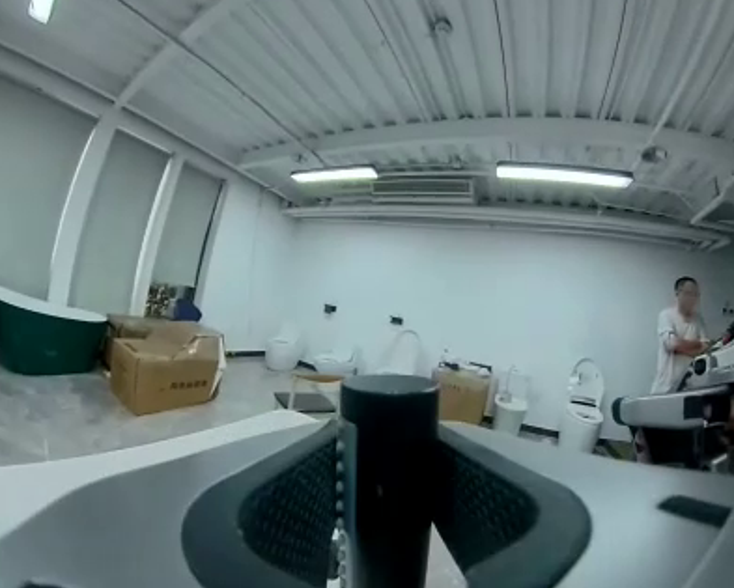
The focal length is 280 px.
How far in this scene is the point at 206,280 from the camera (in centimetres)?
372.1

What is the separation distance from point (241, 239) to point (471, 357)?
371.1 cm

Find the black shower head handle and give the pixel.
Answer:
(389, 547)

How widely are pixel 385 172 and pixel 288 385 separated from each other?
114.10 inches

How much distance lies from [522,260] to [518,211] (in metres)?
0.652

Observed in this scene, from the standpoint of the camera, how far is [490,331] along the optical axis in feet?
11.239

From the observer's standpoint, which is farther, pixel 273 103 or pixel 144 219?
pixel 144 219

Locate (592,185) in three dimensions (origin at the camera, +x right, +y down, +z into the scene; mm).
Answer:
(2509, -1193, 2512)

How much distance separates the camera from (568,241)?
3091mm

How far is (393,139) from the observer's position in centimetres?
247.2

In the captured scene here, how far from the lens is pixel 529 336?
3.192 metres

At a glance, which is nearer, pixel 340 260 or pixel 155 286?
pixel 155 286

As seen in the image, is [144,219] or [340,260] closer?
[144,219]

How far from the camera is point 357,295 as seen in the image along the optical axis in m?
4.353

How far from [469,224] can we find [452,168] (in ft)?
3.333

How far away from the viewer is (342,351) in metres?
4.025

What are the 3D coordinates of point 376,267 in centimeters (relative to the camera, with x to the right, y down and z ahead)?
(14.0, -39.5, 426.7)

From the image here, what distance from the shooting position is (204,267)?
371.6 cm
